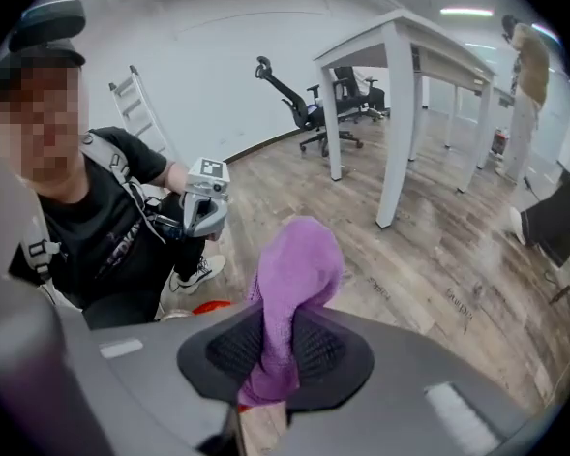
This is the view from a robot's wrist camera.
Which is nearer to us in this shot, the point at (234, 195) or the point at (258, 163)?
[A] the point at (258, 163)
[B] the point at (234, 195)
[B]
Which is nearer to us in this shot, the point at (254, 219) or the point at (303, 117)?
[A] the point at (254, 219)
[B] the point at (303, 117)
[A]
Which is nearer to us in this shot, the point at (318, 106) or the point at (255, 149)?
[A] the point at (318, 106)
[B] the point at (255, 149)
[A]
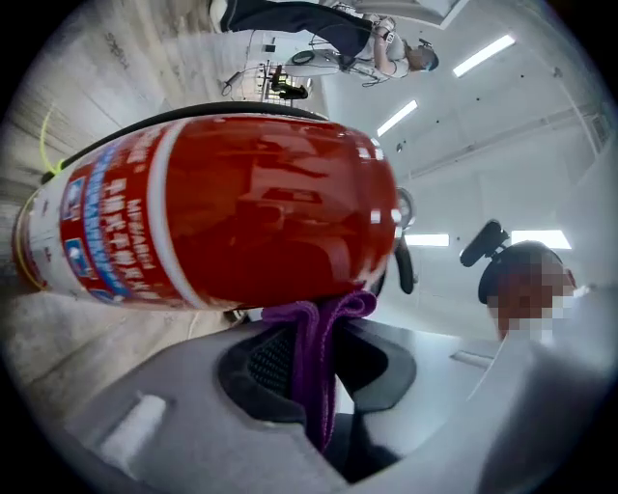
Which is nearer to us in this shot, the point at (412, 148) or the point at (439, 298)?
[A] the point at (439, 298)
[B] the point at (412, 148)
[A]
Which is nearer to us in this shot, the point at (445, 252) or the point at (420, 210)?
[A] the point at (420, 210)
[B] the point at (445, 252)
[B]
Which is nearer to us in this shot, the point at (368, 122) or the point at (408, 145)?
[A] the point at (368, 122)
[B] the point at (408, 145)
[B]
